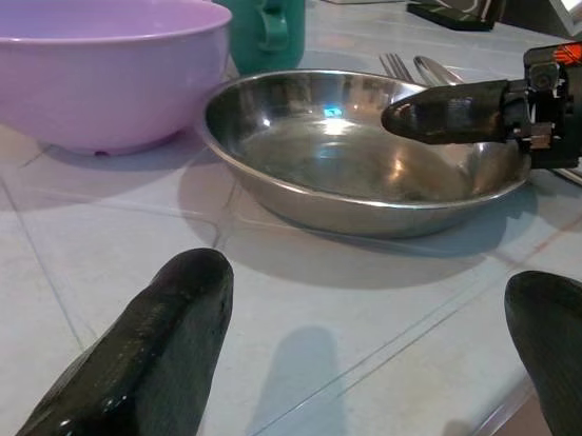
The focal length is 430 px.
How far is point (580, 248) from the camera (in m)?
0.198
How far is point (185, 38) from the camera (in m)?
0.189
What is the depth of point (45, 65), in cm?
17.0
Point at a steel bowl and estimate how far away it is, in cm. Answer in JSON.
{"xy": [301, 136], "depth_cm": 25.1}
